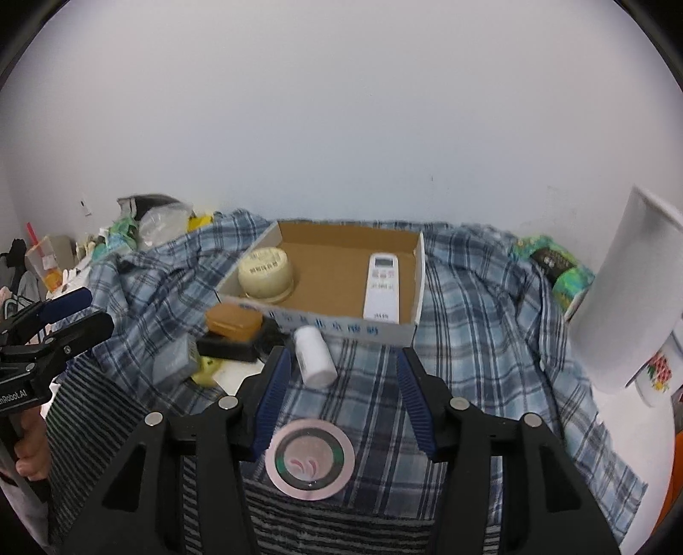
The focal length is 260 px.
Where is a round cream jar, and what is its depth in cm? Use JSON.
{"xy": [266, 273], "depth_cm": 30.5}
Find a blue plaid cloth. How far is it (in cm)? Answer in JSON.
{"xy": [470, 325], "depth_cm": 27.3}
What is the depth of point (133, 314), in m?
0.321
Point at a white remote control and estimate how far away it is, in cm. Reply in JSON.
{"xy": [381, 286], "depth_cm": 32.2}
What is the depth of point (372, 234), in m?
0.395
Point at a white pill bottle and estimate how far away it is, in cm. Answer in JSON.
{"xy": [315, 357], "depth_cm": 23.5}
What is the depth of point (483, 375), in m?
0.224
